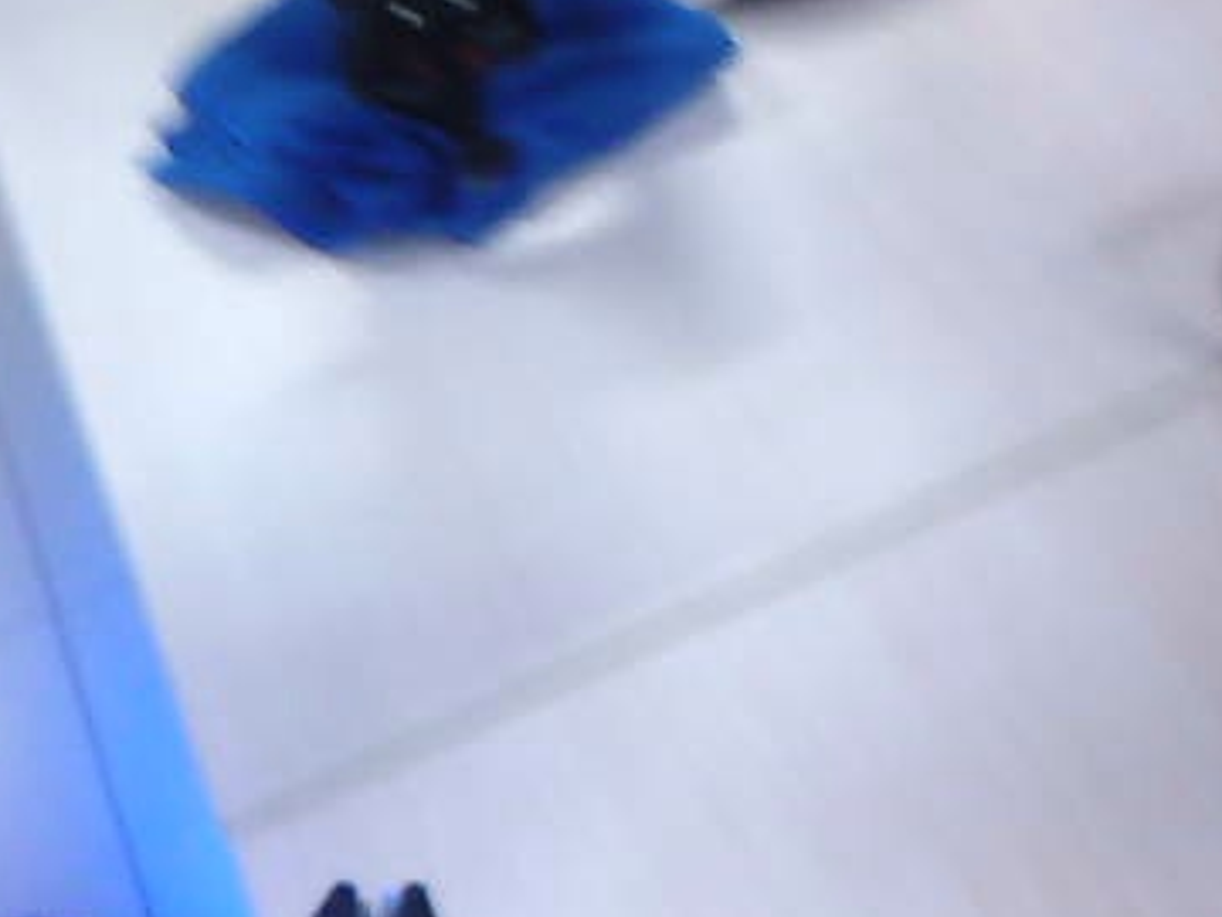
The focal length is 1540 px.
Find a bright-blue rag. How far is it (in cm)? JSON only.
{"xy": [276, 137], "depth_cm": 51.4}
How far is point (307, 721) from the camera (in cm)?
43.9
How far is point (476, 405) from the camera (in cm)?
49.3
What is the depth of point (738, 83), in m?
0.560
